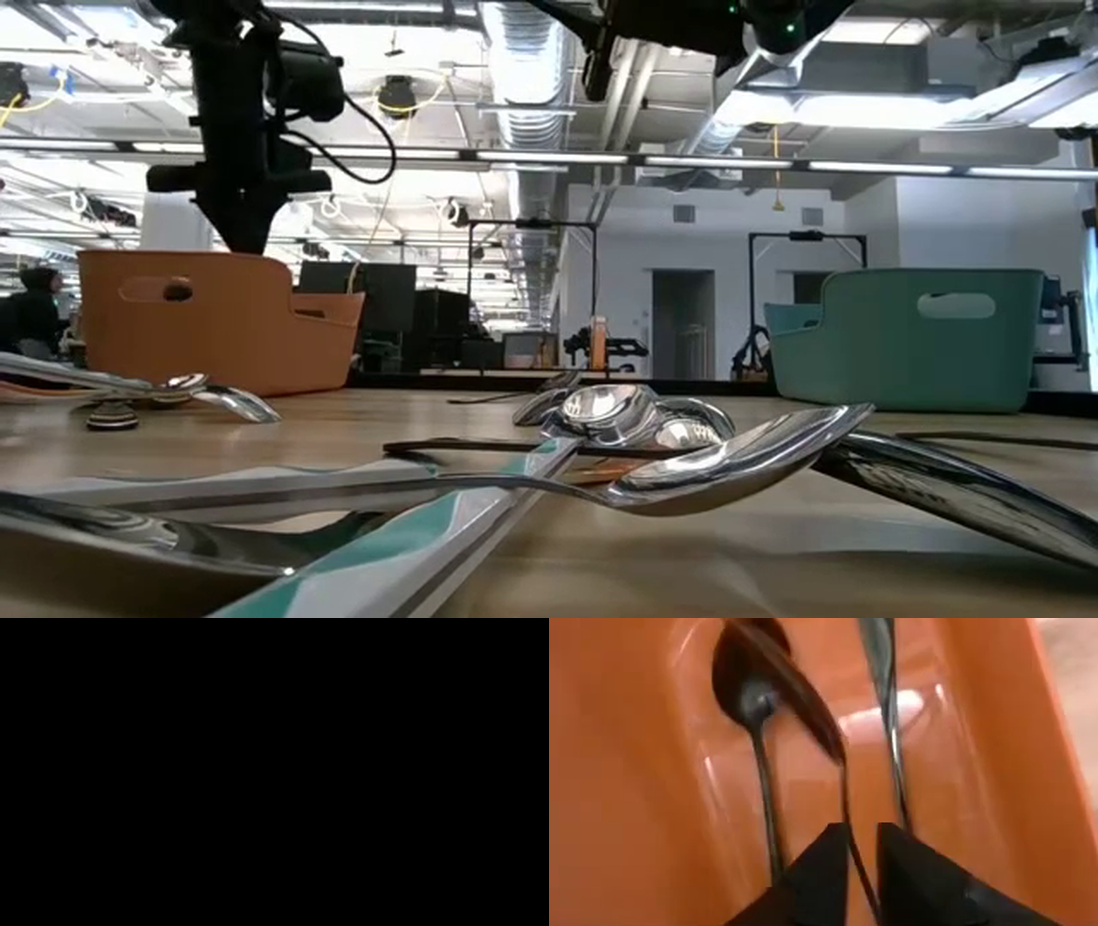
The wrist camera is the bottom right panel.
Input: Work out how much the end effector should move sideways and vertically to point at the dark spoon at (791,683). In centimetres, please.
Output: 2.6 left and 1.9 up
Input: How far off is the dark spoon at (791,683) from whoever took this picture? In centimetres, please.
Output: 22.6
